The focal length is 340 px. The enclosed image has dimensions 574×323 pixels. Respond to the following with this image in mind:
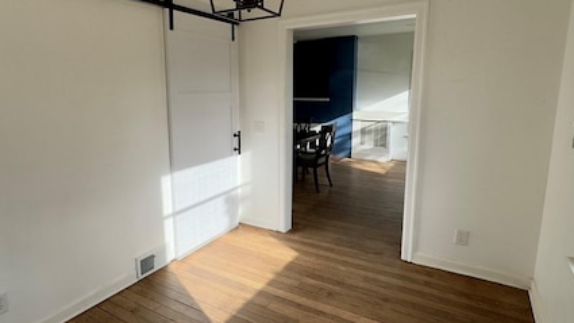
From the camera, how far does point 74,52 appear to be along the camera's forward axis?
2043mm

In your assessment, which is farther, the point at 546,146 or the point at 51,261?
the point at 546,146

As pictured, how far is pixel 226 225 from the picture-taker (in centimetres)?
360

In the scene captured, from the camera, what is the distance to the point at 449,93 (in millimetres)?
2682

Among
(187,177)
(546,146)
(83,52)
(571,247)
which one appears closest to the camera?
(571,247)

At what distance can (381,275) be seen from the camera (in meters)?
2.87

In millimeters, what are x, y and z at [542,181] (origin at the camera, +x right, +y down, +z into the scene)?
(1767, 133, 2532)

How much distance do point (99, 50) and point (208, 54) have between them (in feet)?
3.39

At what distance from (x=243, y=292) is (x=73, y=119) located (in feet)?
5.50

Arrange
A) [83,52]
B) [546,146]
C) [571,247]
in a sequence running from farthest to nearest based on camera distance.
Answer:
[546,146] > [83,52] > [571,247]

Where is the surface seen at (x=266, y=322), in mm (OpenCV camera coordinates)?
(-140, 1029, 2258)

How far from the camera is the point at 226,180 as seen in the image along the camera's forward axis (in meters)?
3.52

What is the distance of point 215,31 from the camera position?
10.1 ft

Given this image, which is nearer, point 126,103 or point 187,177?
point 126,103

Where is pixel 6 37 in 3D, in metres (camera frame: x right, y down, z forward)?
(-1.51, -0.67, 1.71)

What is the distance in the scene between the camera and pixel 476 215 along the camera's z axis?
2.78 meters

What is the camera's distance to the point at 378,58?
7.10 meters

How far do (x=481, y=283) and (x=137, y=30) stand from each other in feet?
10.5

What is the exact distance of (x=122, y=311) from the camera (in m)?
2.31

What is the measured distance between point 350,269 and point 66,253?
6.95 ft

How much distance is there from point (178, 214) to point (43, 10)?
1.80m

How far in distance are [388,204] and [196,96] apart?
285 cm

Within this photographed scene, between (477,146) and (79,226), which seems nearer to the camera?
(79,226)
